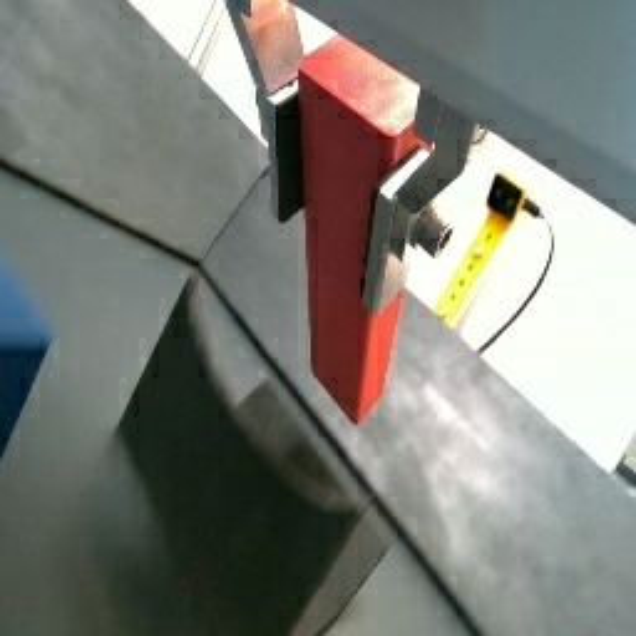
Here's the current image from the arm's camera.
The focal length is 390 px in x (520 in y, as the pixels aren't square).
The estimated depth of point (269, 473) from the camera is 15.5cm.
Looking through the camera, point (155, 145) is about 46.6cm away.
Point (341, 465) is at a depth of 37.8cm.
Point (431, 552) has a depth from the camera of 33.5cm.
